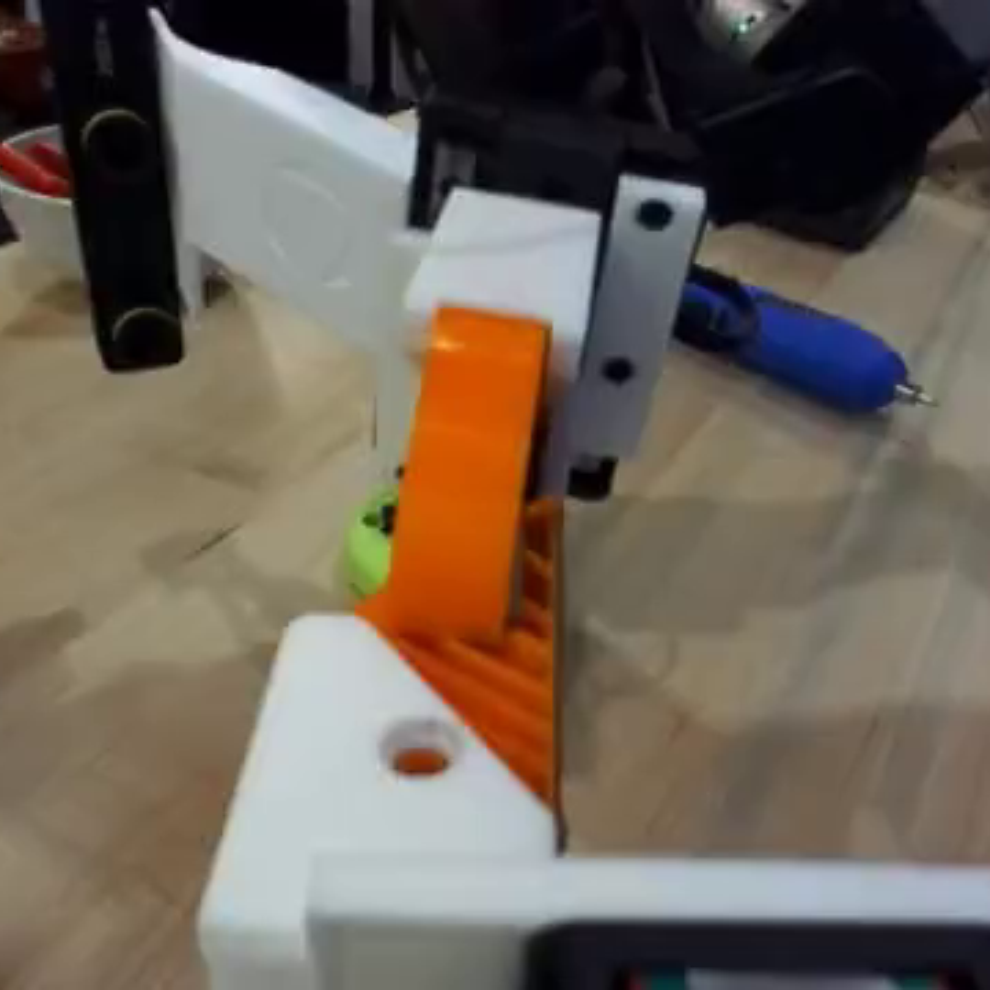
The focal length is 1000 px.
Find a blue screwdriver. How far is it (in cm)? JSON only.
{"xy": [782, 339], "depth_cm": 57.3}
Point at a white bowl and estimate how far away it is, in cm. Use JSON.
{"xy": [42, 215], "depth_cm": 54.1}
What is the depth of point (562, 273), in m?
0.18
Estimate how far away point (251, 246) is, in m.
0.28
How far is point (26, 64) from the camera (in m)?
1.42
